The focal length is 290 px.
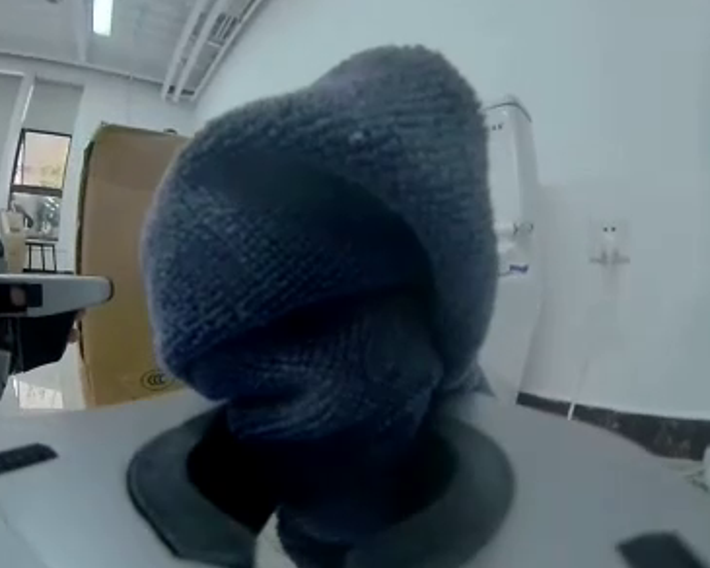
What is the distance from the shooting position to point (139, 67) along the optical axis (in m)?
2.461

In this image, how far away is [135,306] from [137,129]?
0.328 m

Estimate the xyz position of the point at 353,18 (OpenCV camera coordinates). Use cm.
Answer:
(1.6, -114.5, 96.5)

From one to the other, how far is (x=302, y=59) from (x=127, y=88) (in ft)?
10.283

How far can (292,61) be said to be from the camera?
1317mm

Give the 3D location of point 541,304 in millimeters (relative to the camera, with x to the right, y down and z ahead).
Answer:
(427, 59, 633)

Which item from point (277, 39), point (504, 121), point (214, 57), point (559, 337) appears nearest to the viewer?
point (504, 121)

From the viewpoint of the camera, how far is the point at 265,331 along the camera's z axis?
68mm

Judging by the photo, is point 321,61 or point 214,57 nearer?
point 321,61

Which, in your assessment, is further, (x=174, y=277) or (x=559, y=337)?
(x=559, y=337)

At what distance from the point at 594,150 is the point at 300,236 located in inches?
29.08

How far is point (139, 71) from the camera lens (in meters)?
2.490

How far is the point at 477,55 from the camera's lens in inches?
25.32

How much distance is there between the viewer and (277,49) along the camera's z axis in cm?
144.6

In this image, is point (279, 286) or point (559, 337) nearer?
point (279, 286)

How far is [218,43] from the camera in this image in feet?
6.896

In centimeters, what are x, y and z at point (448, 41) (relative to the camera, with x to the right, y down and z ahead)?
(30.5, -71.8, 69.3)

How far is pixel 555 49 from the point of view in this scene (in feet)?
1.639

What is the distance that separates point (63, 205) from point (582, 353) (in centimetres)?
428.4

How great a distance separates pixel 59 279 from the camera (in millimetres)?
171

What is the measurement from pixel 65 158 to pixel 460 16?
4.192 meters

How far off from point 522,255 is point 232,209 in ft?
1.626

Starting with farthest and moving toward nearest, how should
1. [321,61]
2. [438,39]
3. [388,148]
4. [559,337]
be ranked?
[321,61], [438,39], [559,337], [388,148]
